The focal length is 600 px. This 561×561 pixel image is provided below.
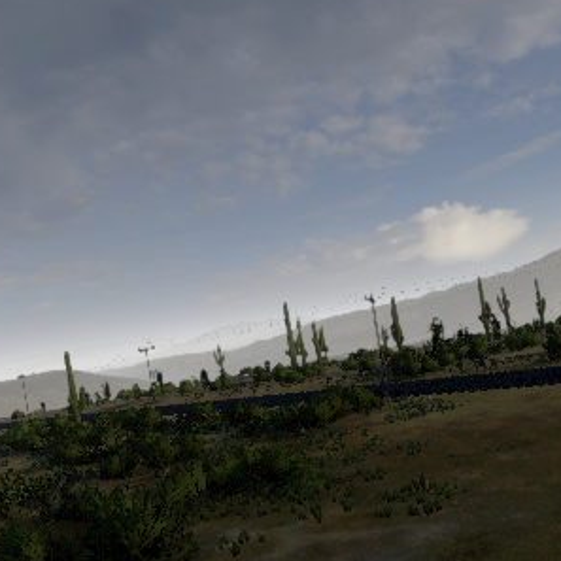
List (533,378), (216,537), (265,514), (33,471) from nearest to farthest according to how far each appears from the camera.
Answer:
1. (216,537)
2. (265,514)
3. (533,378)
4. (33,471)

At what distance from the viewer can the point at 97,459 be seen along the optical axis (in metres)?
40.2

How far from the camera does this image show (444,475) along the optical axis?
64.9 ft

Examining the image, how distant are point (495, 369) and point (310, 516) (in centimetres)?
3114

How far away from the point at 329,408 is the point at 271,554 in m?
18.7

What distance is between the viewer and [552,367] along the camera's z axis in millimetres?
40409

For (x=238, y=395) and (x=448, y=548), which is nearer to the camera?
(x=448, y=548)

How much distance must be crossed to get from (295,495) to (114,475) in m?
14.0

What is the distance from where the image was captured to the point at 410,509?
53.8ft

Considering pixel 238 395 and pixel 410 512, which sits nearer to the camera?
pixel 410 512

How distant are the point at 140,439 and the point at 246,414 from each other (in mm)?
6780

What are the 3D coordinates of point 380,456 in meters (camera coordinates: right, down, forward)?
(4.26, 7.52, 24.71)

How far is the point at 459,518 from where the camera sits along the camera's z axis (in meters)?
15.1

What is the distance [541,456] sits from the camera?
19.3 meters

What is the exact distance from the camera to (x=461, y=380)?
43.0 m

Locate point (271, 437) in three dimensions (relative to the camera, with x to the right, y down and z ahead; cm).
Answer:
(-47, 931, 3511)

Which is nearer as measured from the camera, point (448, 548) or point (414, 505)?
point (448, 548)

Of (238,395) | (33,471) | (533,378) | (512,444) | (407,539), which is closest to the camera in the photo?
(407,539)

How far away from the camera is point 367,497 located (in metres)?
19.3

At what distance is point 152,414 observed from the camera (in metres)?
51.8

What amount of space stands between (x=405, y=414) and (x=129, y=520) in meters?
19.3

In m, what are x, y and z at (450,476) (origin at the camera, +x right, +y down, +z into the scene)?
(5.76, 6.72, 19.40)

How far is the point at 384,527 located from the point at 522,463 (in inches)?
241
